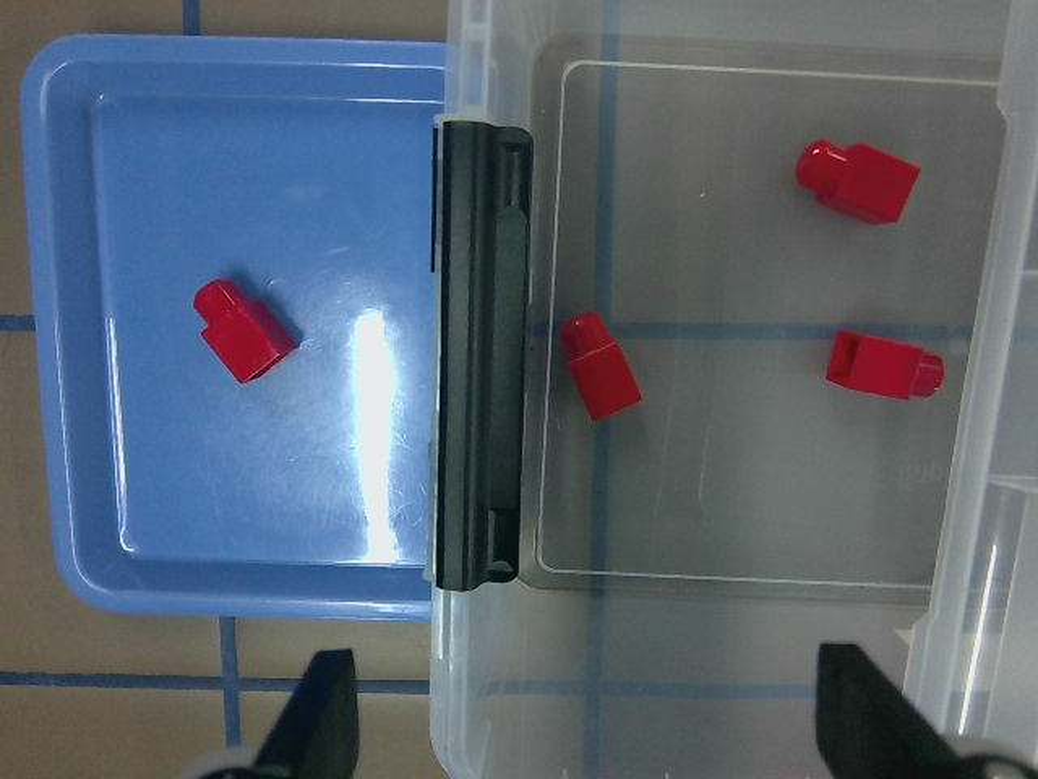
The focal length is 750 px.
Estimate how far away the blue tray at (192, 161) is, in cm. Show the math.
True size ≈ 33.0 cm
Edge pixels: (220, 612), (234, 39)
Apparent size = √((234 - 220)² + (612 - 39)²) = 573 px
Distance = focal length × true size / apparent size = 750 × 33.0 / 573 = 43.2 cm
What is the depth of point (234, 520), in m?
0.475
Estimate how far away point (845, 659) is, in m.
0.135
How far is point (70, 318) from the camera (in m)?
0.435
